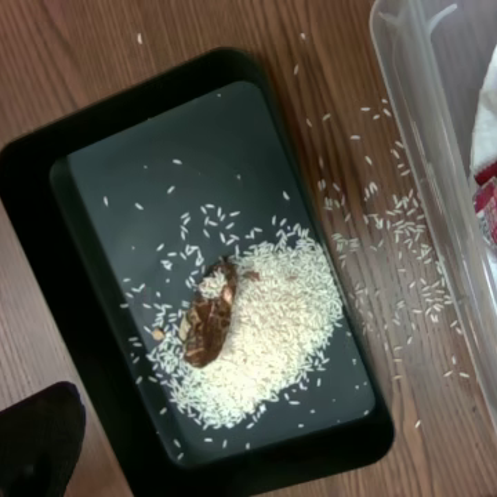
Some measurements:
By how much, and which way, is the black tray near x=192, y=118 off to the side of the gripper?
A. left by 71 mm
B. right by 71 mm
A
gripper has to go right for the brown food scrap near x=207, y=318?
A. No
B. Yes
A
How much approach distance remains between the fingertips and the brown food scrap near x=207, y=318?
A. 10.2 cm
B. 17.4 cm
B
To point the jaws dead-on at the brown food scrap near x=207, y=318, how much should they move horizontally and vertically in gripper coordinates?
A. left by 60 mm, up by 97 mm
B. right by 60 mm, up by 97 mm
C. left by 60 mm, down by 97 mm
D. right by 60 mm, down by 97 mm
C
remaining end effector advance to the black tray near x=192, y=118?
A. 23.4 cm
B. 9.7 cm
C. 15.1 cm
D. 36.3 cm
A
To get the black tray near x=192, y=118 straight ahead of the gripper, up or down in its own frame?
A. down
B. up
B
